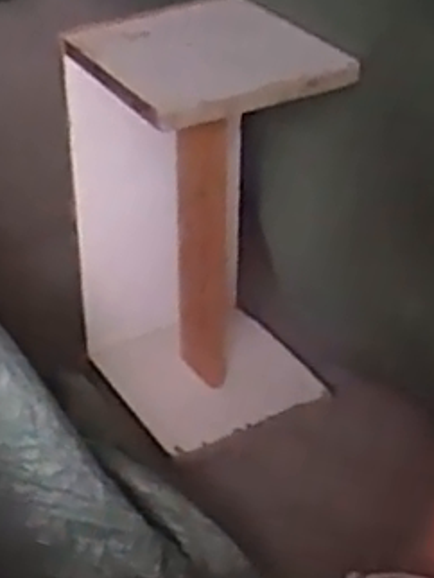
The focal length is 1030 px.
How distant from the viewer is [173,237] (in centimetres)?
114.8

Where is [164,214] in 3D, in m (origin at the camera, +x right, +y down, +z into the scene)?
(-0.059, -0.081, 1.132)

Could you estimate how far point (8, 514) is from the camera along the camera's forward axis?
896 millimetres

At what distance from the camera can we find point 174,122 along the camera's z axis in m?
0.90

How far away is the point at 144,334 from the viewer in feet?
4.06

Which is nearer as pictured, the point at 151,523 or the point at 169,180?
the point at 151,523

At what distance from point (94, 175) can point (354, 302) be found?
0.30 m

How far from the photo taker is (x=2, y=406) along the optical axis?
0.89 meters

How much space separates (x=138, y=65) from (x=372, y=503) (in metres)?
0.52

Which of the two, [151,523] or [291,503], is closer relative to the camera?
[151,523]

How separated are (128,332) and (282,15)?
1.358ft

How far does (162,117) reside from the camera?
88.9 cm

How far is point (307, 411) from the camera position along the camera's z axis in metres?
1.15

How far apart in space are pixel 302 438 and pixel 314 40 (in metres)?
0.42

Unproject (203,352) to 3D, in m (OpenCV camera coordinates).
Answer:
(-0.016, 0.074, 1.185)

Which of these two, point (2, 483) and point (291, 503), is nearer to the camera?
point (2, 483)

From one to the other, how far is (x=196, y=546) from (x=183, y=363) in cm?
31.5

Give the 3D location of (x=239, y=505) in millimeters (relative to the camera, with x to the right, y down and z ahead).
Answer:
(24, 233, 1103)

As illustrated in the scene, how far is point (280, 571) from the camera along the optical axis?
1088 mm

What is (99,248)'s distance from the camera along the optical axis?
116.9 centimetres

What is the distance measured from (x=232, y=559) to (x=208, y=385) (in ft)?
0.95
